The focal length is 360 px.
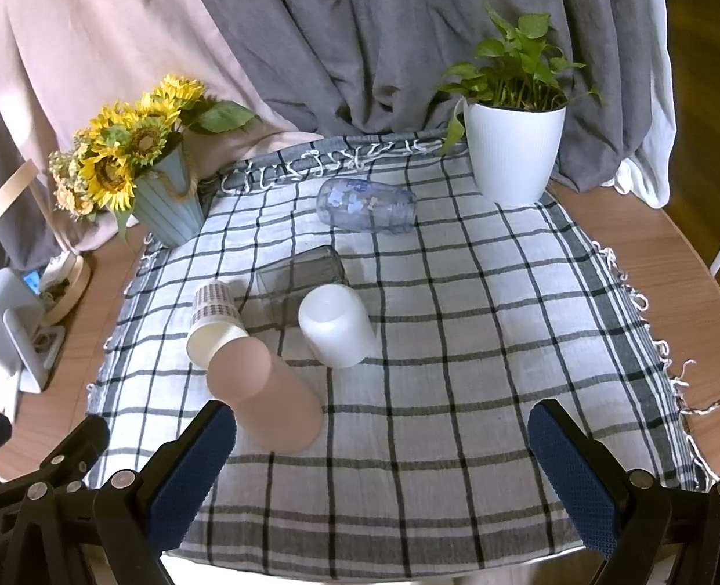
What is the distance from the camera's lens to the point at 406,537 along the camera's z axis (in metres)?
0.239

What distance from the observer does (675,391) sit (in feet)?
0.811

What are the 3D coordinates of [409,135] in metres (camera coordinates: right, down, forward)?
(0.084, -0.276, 0.581)

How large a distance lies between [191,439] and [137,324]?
477 mm

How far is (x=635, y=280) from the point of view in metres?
0.352

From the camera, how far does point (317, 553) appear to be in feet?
0.791

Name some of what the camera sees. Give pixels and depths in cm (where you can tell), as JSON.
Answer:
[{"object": "dark see-through cup", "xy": [301, 273]}, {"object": "clear patterned cup", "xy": [368, 206]}, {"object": "sunflower pot", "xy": [167, 209], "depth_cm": 51.4}, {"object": "pink cup", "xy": [269, 395], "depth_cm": 25.0}, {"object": "white cup", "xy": [336, 325], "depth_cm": 32.0}, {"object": "checked paper cup", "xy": [214, 322], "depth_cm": 34.6}]

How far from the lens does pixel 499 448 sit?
0.272 meters

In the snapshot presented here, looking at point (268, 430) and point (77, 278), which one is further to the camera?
point (77, 278)

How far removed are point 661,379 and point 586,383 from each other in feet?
0.307

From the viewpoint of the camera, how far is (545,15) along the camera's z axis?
0.320 meters

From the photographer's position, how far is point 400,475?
10.89 inches

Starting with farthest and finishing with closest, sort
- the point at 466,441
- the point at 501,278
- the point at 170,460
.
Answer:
the point at 501,278
the point at 466,441
the point at 170,460

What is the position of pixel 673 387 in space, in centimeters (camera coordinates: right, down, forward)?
(31.9, 9.6, 25.0)

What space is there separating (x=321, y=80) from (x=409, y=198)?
263 millimetres

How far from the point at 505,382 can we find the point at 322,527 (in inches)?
8.41

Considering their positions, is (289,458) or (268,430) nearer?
(268,430)

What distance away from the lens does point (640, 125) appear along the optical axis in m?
0.363
